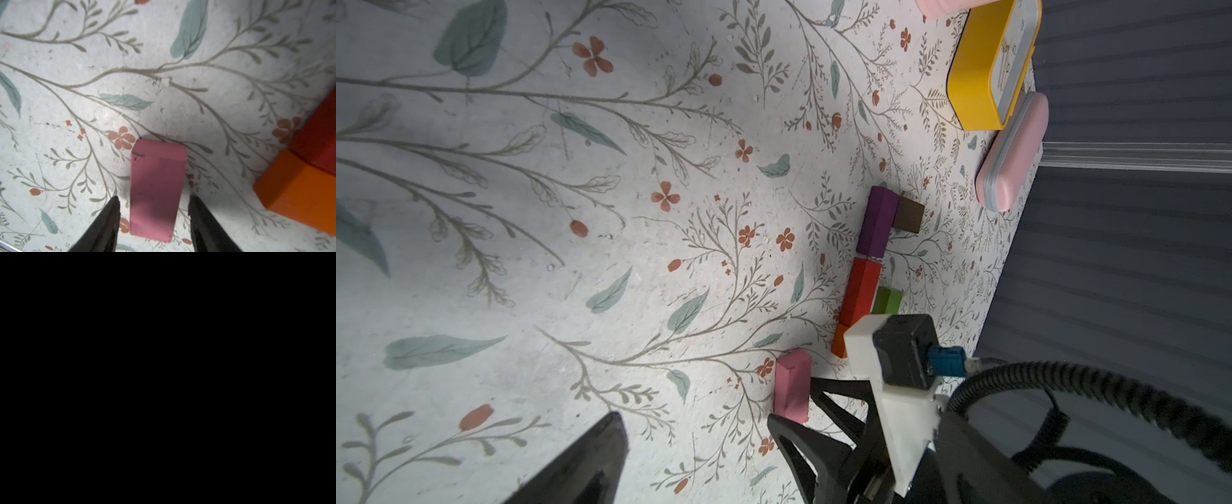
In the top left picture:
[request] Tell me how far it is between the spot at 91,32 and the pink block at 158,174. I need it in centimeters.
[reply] It comes to 7.2 cm.
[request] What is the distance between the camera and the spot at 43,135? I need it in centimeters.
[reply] I'd estimate 8.5 cm.
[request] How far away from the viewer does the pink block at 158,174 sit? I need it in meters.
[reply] It's 0.073 m away.
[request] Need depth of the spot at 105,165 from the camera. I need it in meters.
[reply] The depth is 0.090 m.
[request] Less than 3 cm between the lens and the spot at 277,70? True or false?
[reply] false
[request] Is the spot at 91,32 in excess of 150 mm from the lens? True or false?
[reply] false
